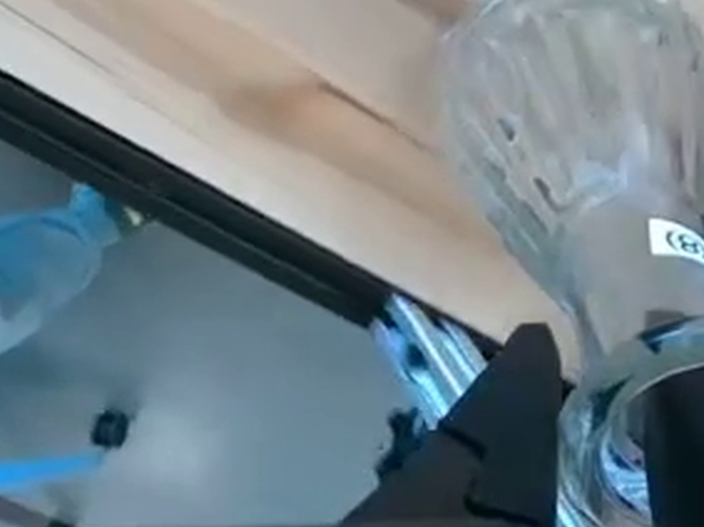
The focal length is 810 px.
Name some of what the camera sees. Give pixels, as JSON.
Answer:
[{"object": "clear ribbed vase", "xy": [575, 98]}]

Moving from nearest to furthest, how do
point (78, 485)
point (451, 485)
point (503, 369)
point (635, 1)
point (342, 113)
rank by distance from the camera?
point (451, 485), point (503, 369), point (635, 1), point (342, 113), point (78, 485)

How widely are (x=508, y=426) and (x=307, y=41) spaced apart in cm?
17.2

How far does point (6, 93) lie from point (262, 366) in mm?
1244

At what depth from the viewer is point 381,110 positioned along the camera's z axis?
23.3 cm

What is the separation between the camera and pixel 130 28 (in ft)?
0.774

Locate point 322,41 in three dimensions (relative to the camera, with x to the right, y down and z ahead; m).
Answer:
(-0.007, -0.061, 0.225)

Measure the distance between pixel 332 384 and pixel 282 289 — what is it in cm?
121.3

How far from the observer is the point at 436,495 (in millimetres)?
63

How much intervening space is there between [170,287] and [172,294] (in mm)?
16

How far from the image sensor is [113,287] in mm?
1444

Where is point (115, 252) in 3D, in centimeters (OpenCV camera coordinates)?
(-36.4, -2.0, 139.4)

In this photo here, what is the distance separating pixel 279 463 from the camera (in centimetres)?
160.8

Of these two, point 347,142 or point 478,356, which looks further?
point 478,356

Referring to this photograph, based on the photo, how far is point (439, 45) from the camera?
8.58 inches

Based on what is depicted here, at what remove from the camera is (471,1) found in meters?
0.209

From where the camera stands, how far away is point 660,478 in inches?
3.35
